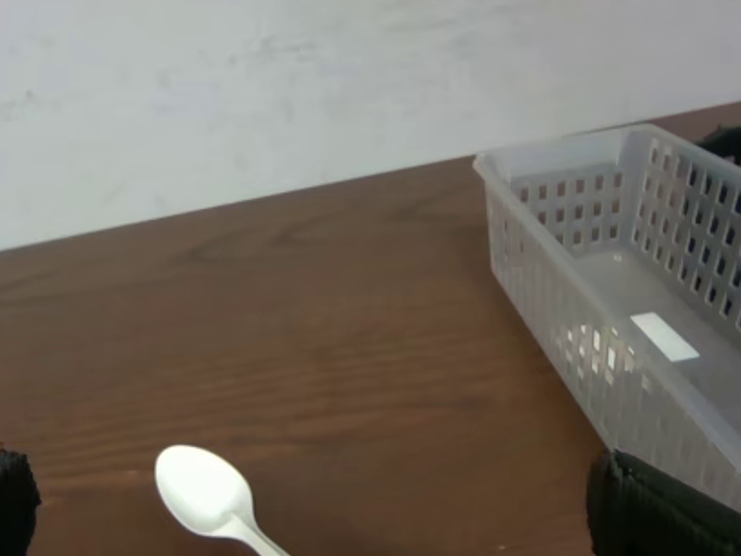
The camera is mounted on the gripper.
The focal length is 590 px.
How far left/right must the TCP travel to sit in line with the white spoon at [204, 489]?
Left by 2.0 inches
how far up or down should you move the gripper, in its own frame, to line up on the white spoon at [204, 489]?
Down by 6.2 inches
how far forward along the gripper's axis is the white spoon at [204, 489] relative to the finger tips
5.9 inches
